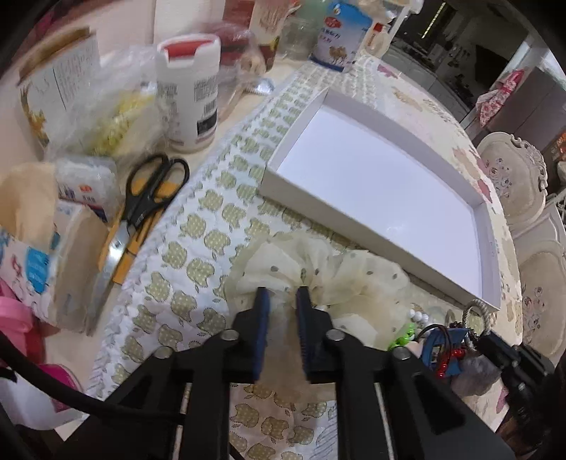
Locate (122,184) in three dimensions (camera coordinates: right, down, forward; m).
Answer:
(-0.140, -0.047, 0.148)

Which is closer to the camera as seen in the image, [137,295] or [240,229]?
[137,295]

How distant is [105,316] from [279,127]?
25.1 centimetres

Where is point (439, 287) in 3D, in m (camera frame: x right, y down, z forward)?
(0.162, 0.051, 0.178)

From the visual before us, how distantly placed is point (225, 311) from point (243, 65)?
0.904 feet

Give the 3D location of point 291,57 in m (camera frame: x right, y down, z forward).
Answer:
(0.018, -0.395, 0.357)

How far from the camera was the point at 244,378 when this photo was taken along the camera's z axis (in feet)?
0.205

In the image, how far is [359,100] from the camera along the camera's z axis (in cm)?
32.2

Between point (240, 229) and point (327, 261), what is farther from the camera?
point (240, 229)

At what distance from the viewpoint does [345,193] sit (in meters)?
0.204

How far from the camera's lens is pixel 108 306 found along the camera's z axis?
0.116 metres

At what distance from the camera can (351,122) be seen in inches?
10.39

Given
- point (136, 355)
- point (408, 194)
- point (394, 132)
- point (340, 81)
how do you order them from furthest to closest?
point (340, 81), point (394, 132), point (408, 194), point (136, 355)

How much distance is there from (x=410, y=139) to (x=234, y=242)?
28.0cm

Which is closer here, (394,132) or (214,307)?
(214,307)

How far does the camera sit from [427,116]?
0.417 m

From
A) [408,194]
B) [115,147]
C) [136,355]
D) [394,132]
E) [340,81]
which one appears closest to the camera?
[136,355]

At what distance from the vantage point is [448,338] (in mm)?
131

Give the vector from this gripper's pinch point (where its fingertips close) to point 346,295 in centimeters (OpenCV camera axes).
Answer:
(3.7, -0.1, -0.9)

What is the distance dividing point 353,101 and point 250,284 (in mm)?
278

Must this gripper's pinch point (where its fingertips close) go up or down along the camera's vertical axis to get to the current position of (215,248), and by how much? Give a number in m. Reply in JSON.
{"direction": "up", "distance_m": 0.027}

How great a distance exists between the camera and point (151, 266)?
0.432ft

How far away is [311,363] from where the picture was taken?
67mm

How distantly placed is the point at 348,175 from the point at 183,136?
0.169 metres

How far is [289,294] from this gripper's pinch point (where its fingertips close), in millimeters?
14

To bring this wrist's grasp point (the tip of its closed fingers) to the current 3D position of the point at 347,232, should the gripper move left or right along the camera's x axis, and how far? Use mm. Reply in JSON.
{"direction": "right", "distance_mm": 52}

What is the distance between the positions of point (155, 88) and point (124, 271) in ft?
0.501
